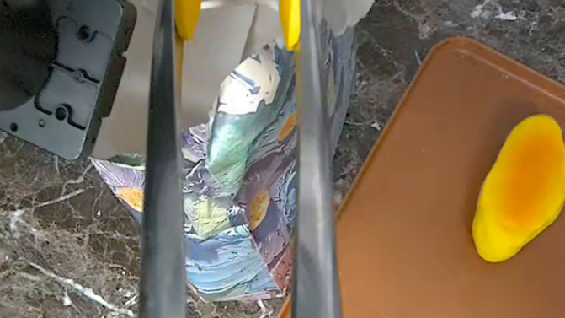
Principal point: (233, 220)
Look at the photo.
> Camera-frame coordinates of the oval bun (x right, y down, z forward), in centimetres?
(23.0, -3.5, 45.4)
